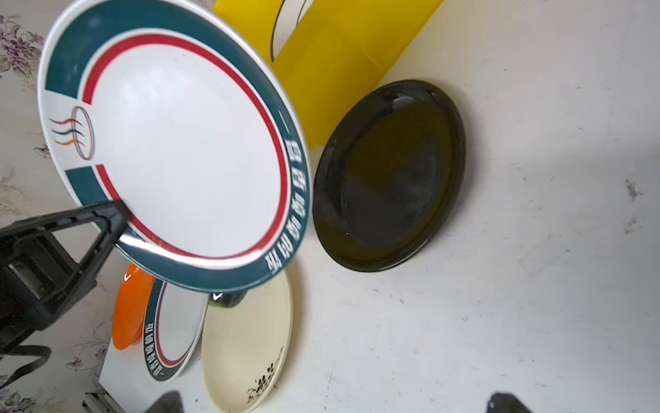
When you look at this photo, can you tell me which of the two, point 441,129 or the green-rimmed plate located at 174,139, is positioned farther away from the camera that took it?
Point 441,129.
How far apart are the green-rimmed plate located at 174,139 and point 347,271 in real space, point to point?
Approx. 169 mm.
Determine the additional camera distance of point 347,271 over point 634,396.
Approx. 148 mm.
